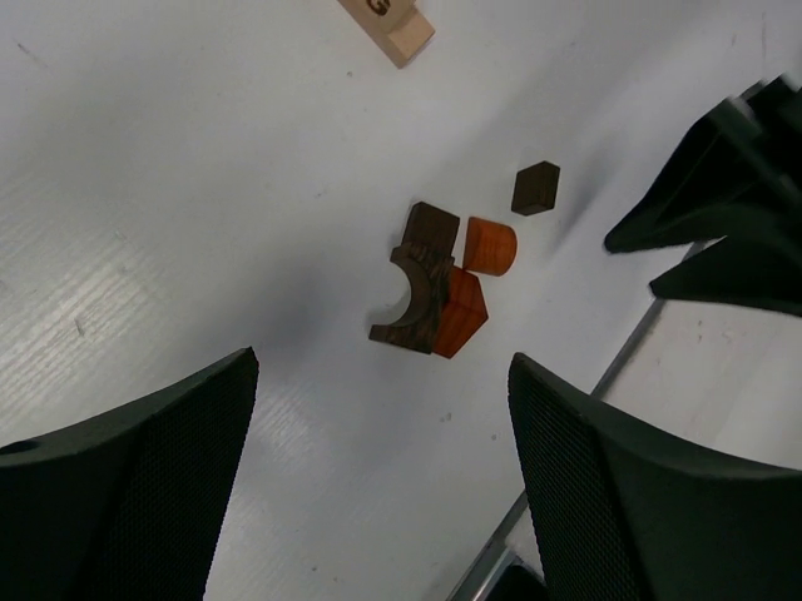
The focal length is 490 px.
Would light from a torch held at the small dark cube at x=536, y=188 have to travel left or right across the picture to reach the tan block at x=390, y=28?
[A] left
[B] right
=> A
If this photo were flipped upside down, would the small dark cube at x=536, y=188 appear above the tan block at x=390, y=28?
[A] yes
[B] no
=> A
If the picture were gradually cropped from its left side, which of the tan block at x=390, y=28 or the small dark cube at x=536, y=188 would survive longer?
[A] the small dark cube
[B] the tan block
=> A
